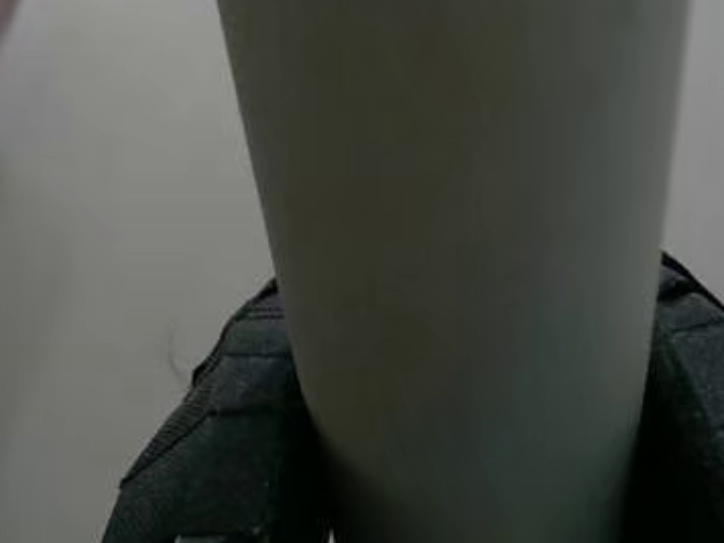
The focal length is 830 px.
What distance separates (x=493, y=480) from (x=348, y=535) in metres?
0.02

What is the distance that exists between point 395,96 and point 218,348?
36mm

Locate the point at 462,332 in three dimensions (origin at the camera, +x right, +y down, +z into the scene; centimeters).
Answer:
(0.7, 0.4, 5.9)

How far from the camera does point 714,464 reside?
0.205ft

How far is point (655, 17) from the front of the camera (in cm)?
5.2

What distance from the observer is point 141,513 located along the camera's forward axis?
0.06 metres

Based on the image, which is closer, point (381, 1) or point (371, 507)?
point (381, 1)

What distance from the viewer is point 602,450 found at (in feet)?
0.22

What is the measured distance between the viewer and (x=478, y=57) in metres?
0.05

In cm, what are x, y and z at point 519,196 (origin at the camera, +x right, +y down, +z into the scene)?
(1.1, -0.5, 5.4)

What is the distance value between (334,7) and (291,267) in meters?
0.02

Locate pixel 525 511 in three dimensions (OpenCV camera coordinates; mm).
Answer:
(13, 19, 67)

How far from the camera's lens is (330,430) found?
69mm

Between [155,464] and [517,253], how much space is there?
3.4 centimetres

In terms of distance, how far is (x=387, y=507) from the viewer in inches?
2.76

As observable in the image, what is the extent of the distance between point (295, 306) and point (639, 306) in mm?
26

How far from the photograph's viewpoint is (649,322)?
6.5 centimetres

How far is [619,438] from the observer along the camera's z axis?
0.07 meters
